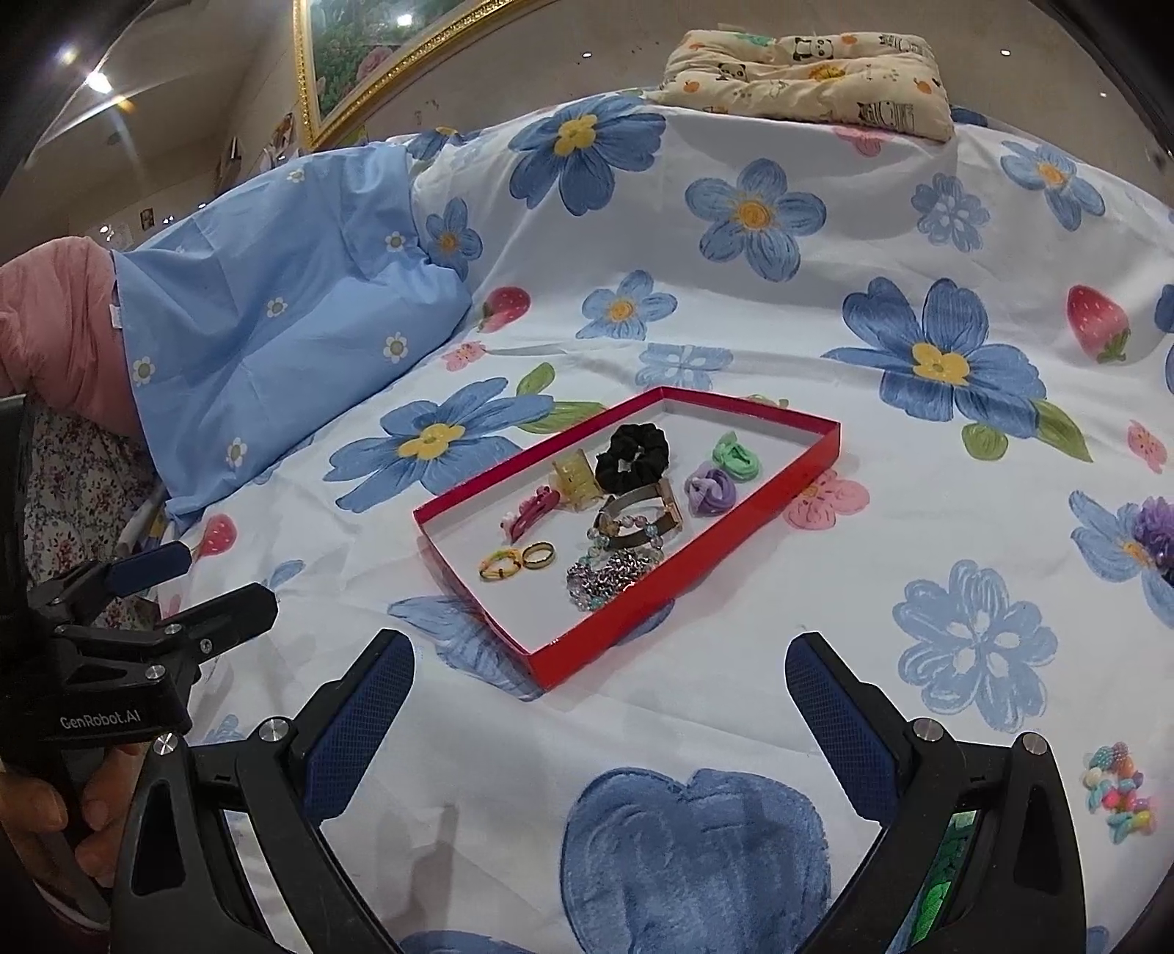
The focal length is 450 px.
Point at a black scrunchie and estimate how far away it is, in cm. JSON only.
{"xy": [642, 445], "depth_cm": 39.8}
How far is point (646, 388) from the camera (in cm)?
51.0
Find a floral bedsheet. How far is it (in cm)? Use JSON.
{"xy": [963, 448], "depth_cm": 29.1}
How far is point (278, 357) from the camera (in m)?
0.577
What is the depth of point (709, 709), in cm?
18.3
